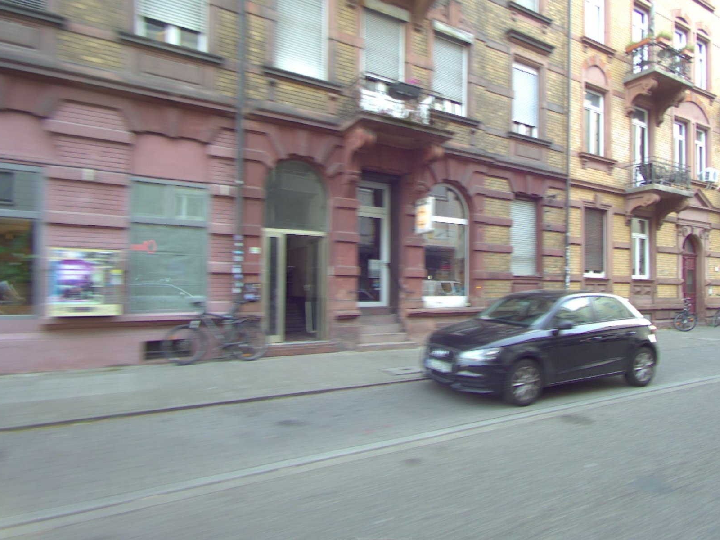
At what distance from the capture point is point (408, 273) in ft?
33.1

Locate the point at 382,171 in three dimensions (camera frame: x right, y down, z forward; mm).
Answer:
(543, -2182, 10230)

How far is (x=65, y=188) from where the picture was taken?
734 centimetres

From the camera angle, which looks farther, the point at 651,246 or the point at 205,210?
the point at 651,246

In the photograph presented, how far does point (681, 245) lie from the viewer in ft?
53.6

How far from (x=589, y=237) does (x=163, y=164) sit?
12.1 meters

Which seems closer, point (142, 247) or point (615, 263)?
point (142, 247)

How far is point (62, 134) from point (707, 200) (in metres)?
20.2

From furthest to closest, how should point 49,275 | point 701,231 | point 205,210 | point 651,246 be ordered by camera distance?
1. point 701,231
2. point 651,246
3. point 205,210
4. point 49,275

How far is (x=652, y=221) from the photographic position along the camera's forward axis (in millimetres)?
14935

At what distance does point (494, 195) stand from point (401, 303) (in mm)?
3948

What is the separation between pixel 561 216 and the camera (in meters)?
12.8

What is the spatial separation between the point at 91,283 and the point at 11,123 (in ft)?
8.47

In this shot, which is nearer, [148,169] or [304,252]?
[148,169]

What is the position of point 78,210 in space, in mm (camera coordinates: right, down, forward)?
(-4501, -911, 7394)

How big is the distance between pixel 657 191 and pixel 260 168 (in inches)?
510

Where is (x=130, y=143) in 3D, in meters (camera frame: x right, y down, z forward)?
(-3.89, -2.06, 7.81)

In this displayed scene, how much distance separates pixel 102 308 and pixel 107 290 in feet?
0.94

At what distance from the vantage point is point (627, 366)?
257 inches

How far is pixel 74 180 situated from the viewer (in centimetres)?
739

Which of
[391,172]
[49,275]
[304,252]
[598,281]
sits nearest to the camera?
[49,275]

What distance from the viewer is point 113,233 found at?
24.8ft

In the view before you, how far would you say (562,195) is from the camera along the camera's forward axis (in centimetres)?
1286
